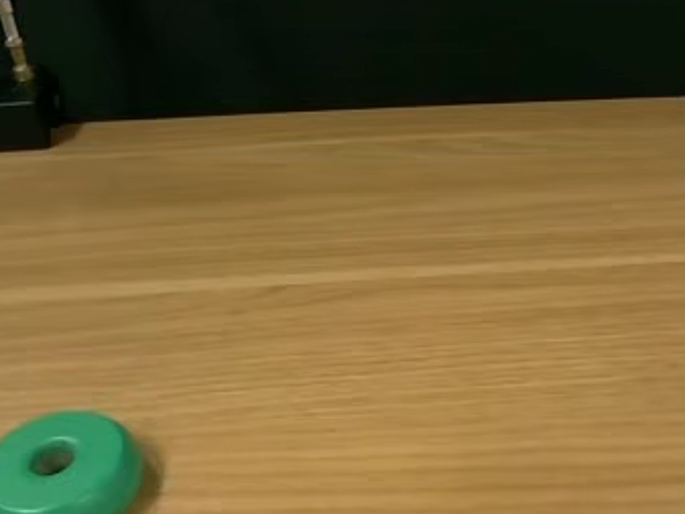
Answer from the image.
[request] Looking at this photo, what's the depth of the spot at pixel (614, 486)? Give it in metres. Return JSON.
[reply] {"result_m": 0.284}
[request] Tell me how far into the scene the spot at pixel (318, 508) sits, measured from the camera. Give it in metres. Return JSON.
[reply] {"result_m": 0.286}
[request] Tell me the distance from the camera to the spot at pixel (598, 504). Give it in metres. Return JSON.
[reply] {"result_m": 0.277}
[request] Depth-wise, the spot at pixel (649, 374) or the spot at pixel (618, 155): which comes first? Return JSON.
[reply] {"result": "spot at pixel (649, 374)"}
[request] How far off is the spot at pixel (633, 464) from whoever took this picture? Give it in metres. Return JSON.
[reply] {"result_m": 0.293}
[request] camera to the spot at pixel (226, 409) distance pls
Give it in metres. Return JSON.
[reply] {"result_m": 0.337}
